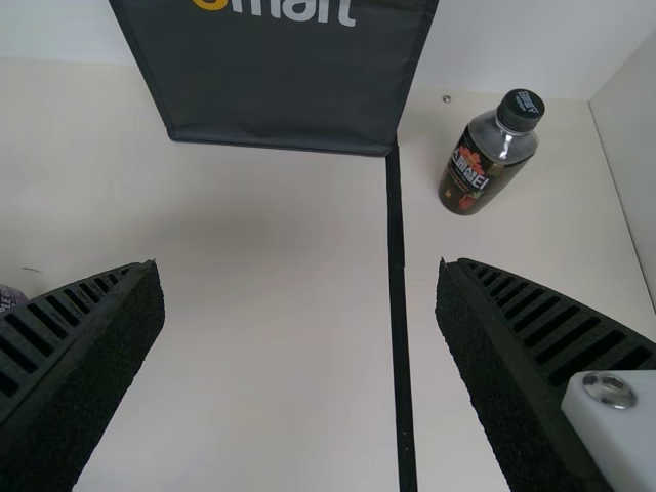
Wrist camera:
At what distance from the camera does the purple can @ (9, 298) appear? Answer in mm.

I'd estimate 405 mm.

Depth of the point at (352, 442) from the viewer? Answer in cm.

The camera is 39.0 cm from the point at (352, 442).

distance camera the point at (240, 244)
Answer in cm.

It's about 46.9 cm away.

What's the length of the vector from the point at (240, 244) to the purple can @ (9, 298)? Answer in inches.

That's roughly 9.3 in.

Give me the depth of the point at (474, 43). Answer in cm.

It's 52.8 cm away.

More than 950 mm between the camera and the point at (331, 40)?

no

